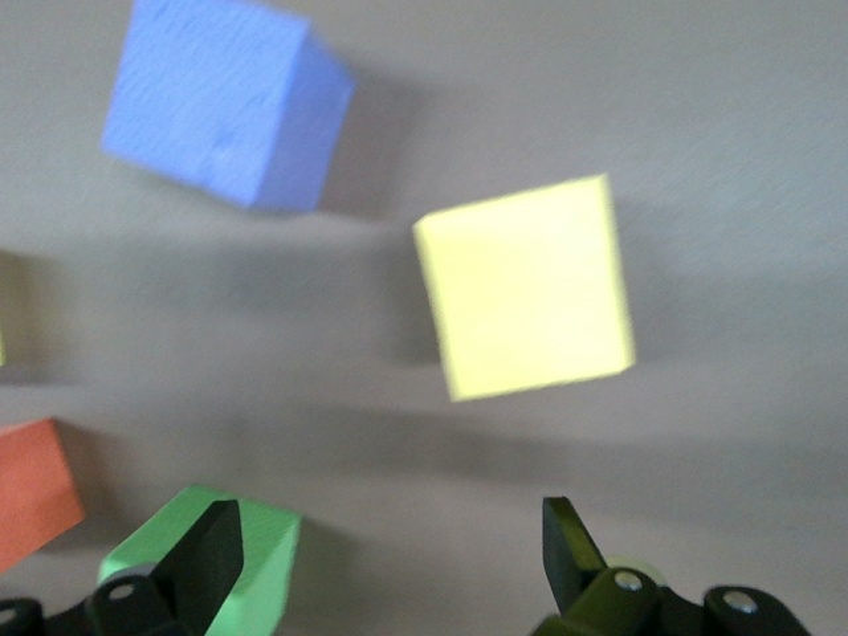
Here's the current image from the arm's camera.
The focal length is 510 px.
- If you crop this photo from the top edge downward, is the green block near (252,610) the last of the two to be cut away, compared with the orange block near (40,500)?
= yes
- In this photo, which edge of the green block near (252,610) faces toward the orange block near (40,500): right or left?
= left
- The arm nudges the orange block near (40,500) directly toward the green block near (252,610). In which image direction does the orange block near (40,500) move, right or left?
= right
